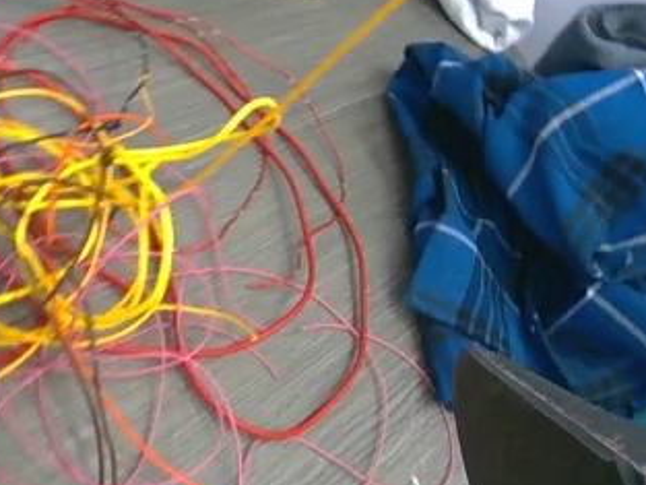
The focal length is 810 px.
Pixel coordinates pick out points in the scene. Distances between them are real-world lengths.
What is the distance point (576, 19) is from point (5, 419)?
37.5 cm

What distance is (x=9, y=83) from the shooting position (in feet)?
1.197

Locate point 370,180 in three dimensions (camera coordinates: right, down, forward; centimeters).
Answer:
(2.6, -3.6, 47.6)

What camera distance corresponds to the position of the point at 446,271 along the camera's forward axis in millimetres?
431

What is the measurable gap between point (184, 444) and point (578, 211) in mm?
235

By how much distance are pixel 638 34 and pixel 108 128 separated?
1.023 feet

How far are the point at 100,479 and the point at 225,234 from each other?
0.140 metres

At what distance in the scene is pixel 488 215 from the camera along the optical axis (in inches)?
18.35

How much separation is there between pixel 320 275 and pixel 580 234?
134 mm

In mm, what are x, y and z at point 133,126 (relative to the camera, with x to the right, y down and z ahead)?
(-94, -57, 395)

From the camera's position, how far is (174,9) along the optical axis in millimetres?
457

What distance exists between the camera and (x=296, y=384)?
37.3 cm

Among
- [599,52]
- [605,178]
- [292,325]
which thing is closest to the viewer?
[292,325]

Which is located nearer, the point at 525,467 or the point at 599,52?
the point at 525,467

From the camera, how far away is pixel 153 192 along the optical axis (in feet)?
1.214

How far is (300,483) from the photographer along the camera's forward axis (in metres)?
0.347

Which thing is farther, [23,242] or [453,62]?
[453,62]

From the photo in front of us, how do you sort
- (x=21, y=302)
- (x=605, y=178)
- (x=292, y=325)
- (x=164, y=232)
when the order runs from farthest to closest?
(x=605, y=178)
(x=292, y=325)
(x=164, y=232)
(x=21, y=302)

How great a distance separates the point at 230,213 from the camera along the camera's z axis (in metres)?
0.403

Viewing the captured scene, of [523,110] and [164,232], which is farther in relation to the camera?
[523,110]

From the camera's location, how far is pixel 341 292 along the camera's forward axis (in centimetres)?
41.8

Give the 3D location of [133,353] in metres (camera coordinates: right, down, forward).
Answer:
(-0.079, 0.046, 0.330)

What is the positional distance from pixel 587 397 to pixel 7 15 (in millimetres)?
357
